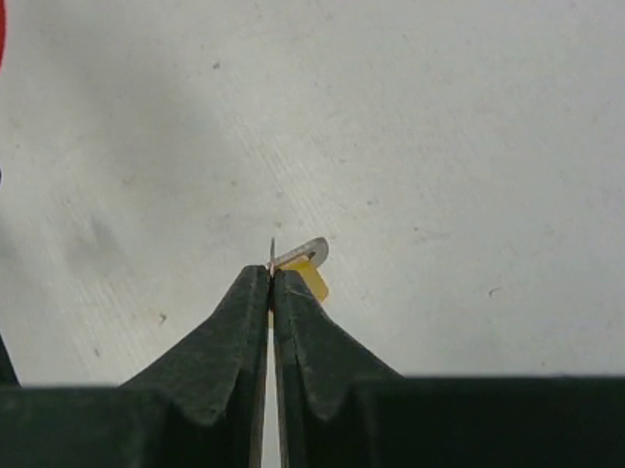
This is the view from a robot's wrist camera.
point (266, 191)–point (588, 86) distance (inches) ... 10
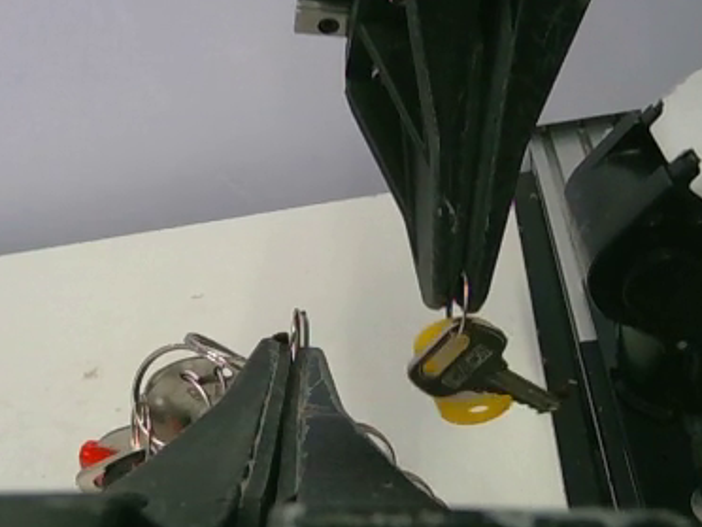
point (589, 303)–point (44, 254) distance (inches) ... 19
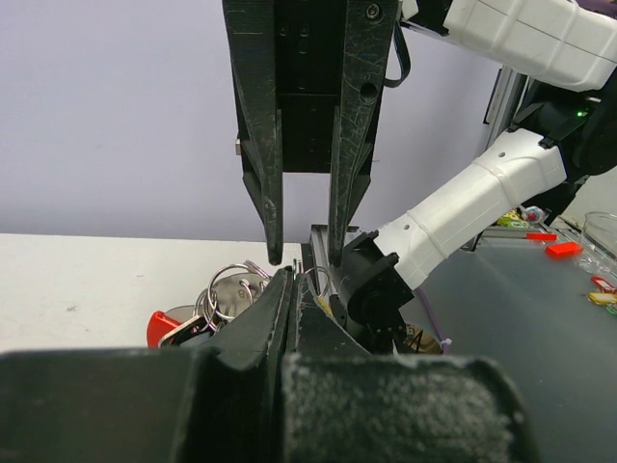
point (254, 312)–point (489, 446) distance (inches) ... 3
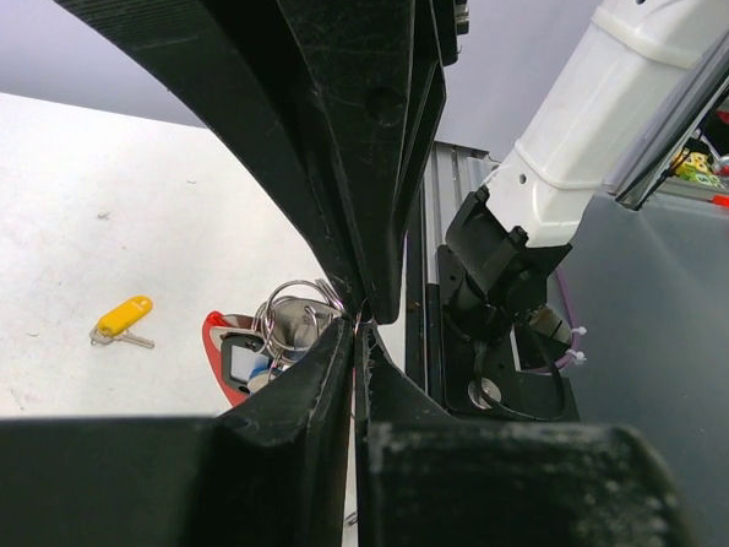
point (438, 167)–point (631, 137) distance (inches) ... 14
